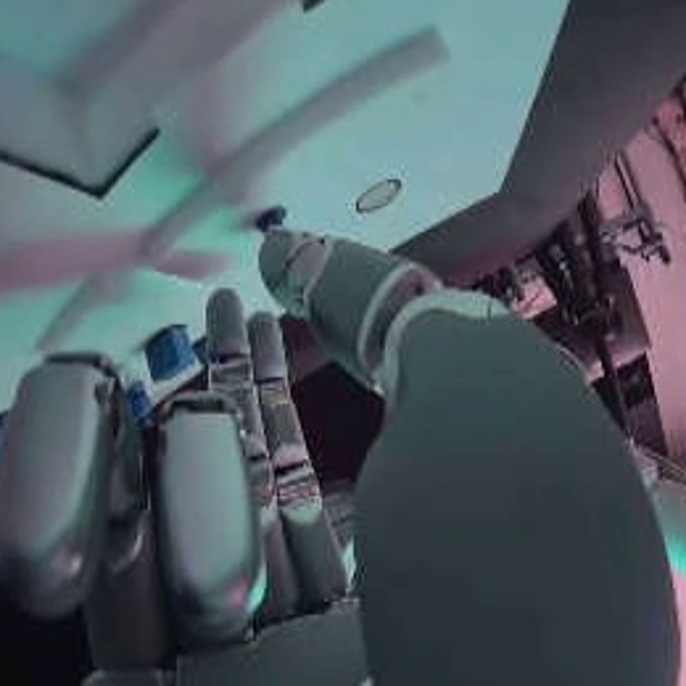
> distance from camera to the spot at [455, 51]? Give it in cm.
9.6 cm
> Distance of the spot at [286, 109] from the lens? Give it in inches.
3.6 in
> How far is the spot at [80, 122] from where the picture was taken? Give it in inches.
1.9 in
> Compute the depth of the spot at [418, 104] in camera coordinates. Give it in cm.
11.2 cm
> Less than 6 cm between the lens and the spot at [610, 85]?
no
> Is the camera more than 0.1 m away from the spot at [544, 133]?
yes
